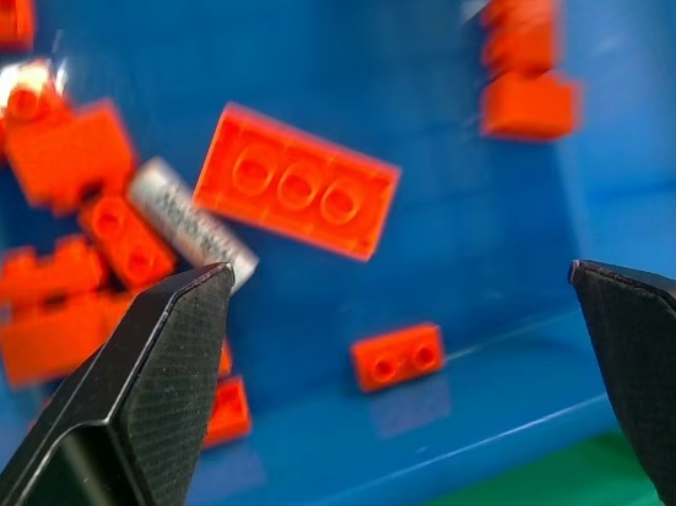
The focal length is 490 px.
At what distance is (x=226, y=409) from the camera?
15.0 cm

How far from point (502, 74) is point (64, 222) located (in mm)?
162

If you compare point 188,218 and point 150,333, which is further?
point 188,218

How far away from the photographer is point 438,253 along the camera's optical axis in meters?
0.183

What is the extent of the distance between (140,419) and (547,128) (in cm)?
17.4

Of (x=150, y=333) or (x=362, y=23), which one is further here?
(x=362, y=23)

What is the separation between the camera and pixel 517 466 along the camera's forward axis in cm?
13.5

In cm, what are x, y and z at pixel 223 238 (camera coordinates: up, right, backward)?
(0.5, -3.5, -15.0)

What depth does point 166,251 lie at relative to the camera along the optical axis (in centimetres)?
14.7

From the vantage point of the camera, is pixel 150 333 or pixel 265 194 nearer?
pixel 150 333

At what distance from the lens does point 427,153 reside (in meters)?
0.181

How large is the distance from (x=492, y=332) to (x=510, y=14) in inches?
4.73

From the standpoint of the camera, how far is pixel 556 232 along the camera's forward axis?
0.637ft

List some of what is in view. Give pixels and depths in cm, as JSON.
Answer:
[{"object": "long brick", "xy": [298, 179], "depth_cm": 15.6}]

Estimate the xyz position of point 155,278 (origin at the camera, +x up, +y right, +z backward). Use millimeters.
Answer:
(-8, -54, -144)

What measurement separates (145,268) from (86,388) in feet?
0.286

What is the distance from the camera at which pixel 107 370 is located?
0.207 feet

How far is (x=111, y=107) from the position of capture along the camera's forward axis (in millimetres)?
154
